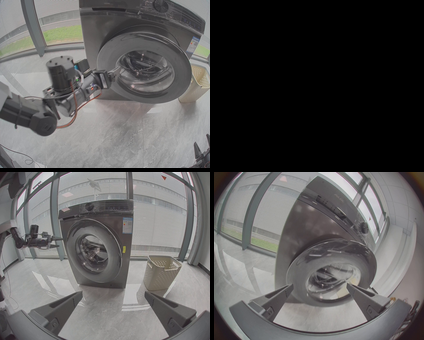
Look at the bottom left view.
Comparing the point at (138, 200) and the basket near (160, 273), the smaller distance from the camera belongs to the basket near (160, 273).
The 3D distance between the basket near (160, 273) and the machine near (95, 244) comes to 644mm.
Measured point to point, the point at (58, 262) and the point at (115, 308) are 1502mm apart.
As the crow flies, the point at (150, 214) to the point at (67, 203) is 1564mm.
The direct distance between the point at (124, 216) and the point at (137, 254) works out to 1067mm.
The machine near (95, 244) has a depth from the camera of 539mm.
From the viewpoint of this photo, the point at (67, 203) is 1048mm away.
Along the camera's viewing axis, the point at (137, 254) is 1284mm out.
